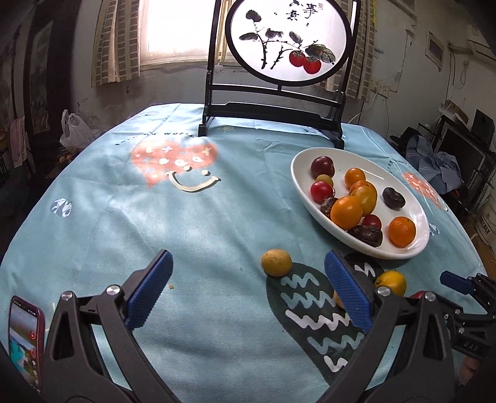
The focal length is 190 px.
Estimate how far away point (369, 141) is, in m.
0.512
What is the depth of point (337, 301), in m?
0.149
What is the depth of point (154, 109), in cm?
53.2
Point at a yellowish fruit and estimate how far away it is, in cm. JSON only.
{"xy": [276, 263], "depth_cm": 16.0}
